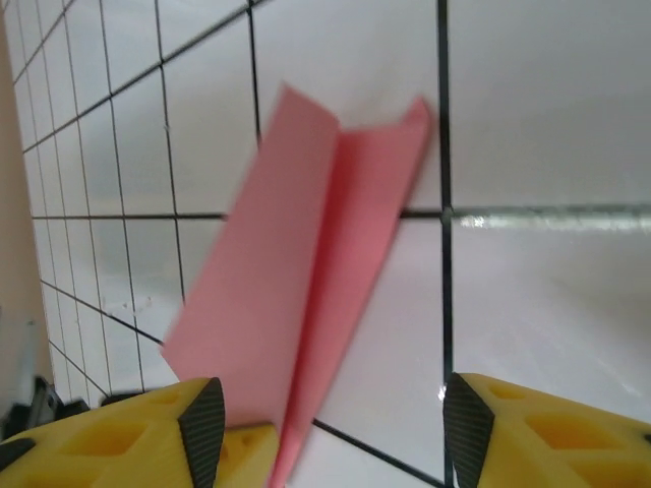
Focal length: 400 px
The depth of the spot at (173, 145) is 26 centimetres.
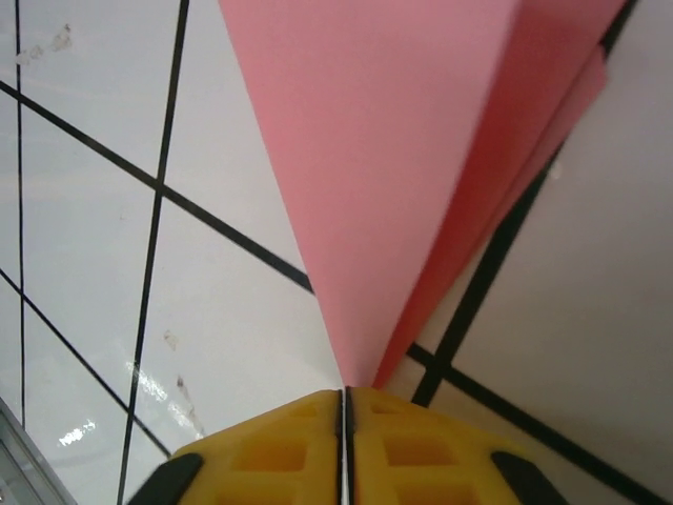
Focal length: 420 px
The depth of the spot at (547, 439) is 8 centimetres.
